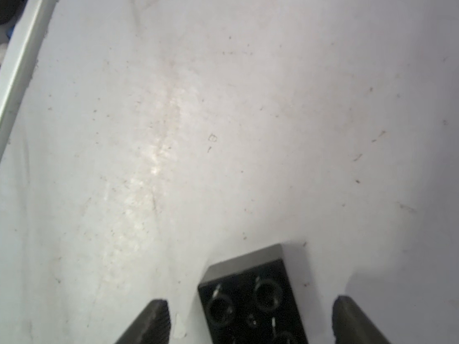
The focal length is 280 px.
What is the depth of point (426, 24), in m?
0.112
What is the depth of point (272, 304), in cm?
9.4
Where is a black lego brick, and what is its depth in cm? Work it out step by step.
Position in the image: (252, 312)
Edges: (209, 332), (296, 305)
Span in the image = √((296 − 209)² + (332 − 305)²) = 91 px
True span ≈ 3.1 cm
Distance = focal length × true span ÷ span in the image = 280 × 3.1 ÷ 91 = 9.5 cm
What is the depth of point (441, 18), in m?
0.112
